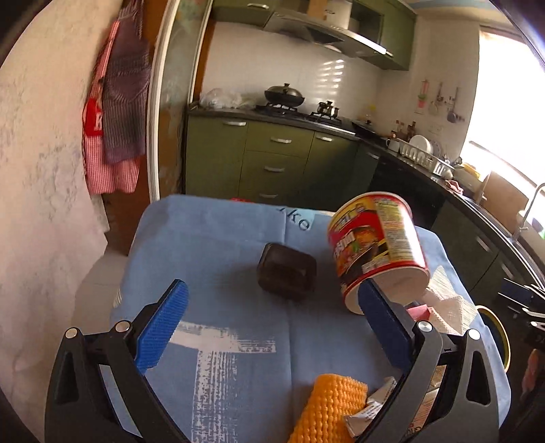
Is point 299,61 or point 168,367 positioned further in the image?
point 299,61

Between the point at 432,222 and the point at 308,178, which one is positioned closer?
the point at 432,222

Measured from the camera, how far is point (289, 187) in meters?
1.588

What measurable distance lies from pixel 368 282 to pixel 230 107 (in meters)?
1.662

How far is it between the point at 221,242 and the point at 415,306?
31.5 centimetres

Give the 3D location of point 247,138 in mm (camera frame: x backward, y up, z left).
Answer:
(-1320, 575, 152)

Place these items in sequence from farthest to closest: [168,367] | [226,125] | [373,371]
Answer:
[226,125], [373,371], [168,367]

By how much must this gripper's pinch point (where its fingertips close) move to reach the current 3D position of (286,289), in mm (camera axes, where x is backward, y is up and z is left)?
(-98, -37, -19)

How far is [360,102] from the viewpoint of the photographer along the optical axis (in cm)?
174.3

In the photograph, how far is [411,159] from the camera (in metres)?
1.221

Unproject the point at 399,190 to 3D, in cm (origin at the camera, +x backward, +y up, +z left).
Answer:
(-108.8, 20.7, -78.1)

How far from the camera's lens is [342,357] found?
0.185 meters

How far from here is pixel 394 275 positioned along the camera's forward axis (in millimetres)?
178

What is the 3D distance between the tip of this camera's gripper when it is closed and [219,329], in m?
0.109

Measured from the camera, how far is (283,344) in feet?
0.629

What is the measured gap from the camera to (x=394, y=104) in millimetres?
1506

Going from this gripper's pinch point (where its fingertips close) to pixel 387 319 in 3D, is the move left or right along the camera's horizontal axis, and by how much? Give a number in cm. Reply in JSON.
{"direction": "right", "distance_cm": 5.1}

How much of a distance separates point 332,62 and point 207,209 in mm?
2011

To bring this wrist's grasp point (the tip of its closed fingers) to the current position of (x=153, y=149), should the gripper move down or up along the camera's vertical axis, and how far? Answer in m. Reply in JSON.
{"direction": "up", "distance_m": 0.323}

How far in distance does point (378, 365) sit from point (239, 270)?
0.212 m

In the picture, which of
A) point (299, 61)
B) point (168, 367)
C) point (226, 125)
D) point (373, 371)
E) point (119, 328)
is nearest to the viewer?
point (119, 328)

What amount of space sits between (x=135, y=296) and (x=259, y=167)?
135.3 cm

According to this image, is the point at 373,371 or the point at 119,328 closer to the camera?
the point at 119,328

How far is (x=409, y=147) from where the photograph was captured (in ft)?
3.976

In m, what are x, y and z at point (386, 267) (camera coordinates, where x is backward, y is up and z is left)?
(-0.177, -0.041, -0.111)

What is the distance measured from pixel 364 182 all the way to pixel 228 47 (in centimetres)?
158.6

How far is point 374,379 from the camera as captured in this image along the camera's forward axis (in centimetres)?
16.1
